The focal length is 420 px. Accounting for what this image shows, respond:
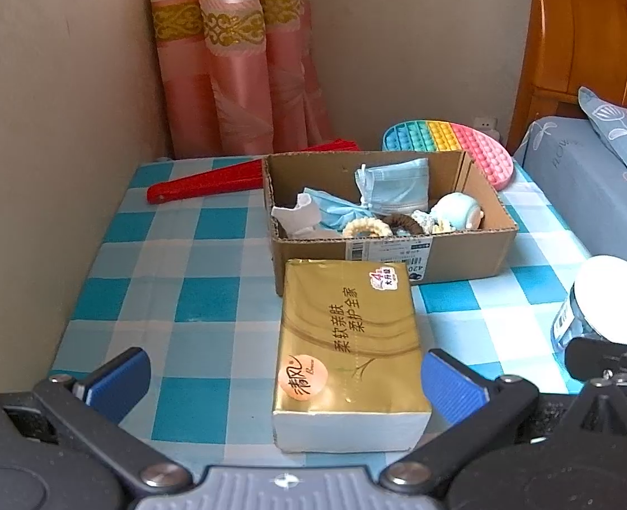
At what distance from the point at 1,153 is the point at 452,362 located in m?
0.321

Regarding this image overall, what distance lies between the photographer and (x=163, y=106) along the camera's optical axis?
0.665 m

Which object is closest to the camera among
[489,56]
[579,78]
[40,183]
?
[40,183]

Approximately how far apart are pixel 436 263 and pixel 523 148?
929 millimetres

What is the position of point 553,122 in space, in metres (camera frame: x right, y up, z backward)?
(0.680, 0.367, -0.991)

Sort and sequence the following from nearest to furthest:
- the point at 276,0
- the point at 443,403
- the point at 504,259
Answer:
the point at 443,403 → the point at 504,259 → the point at 276,0

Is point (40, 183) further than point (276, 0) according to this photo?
No

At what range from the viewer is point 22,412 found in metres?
0.076

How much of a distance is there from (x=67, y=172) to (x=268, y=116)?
13.29 inches

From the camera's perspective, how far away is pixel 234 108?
58.4 cm

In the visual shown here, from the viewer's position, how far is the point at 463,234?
0.345 metres

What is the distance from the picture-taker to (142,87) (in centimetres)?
55.7

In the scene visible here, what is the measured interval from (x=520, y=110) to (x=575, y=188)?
35.5 centimetres

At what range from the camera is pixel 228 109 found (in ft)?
1.934

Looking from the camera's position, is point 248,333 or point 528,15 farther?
point 528,15

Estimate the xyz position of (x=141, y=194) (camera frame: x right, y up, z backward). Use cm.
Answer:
(-21.9, 7.7, -49.8)

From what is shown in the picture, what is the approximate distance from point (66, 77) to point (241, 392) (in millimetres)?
339

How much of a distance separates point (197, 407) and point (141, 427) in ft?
0.151

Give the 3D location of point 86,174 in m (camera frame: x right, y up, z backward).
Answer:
(-0.240, 0.086, -0.391)

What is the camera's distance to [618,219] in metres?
0.709

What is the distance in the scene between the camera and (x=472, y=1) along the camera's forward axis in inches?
38.84

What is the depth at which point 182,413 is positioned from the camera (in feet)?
0.930
